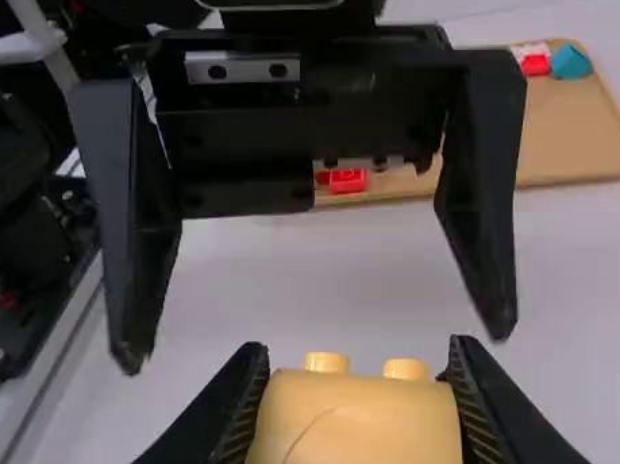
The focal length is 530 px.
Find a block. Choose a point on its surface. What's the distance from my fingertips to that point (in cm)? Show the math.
Where the fingertips would meet: at (364, 368), depth ~ 9.5 cm
Block: at (570, 64), depth ~ 59.1 cm
Ahead = object depth - fingertip depth = 59.1 - 9.5 = 49.6 cm
Right of the fingertips ~ 23.4 cm
Down from the fingertips ~ -15.9 cm
Distance = sqrt(ahead**2 + right**2 + down**2) = sqrt(49.6**2 + 23.4**2 + (-15.9)**2) = 57.1 cm
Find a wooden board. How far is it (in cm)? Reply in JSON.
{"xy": [577, 135], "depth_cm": 51.7}
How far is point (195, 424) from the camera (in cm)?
6.4
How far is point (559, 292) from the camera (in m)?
0.38
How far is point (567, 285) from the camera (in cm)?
38.8
